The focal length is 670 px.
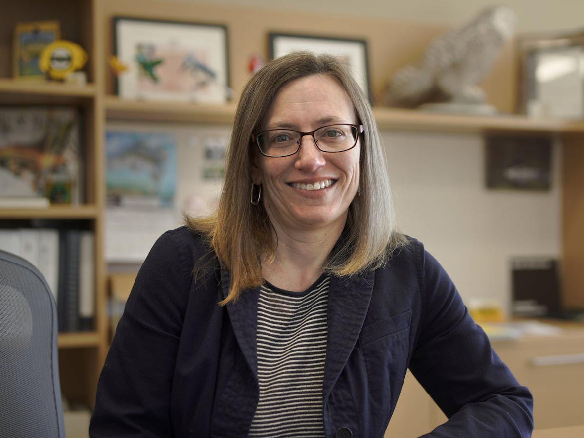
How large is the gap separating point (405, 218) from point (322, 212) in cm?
153

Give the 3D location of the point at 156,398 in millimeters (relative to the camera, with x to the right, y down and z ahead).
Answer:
(-232, 307, 1156)

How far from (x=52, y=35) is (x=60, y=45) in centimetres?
20

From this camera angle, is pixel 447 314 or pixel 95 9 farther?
pixel 95 9

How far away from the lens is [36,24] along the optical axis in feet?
7.56

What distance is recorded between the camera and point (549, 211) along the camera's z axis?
297 cm

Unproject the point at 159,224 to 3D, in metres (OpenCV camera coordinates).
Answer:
(-0.48, 0.02, 2.47)

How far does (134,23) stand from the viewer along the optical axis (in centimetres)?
244

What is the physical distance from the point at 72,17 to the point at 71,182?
0.59 m

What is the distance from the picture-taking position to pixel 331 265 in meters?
1.31

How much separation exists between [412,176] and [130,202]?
113 centimetres

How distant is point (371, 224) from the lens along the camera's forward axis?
1.34m

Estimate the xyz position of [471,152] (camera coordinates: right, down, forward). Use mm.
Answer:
(763, -286, 2846)

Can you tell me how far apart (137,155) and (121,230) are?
0.91ft

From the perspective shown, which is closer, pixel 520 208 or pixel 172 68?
pixel 172 68

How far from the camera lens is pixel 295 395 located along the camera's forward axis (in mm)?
1206

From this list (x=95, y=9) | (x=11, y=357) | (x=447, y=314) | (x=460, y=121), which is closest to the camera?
(x=11, y=357)

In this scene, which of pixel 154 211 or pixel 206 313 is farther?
pixel 154 211

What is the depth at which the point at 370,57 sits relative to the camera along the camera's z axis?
2688mm

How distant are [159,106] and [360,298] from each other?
125 centimetres

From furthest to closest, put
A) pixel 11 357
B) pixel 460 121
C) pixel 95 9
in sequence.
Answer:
pixel 460 121 → pixel 95 9 → pixel 11 357

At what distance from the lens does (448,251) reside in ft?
9.24

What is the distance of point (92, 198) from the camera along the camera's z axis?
89.7 inches
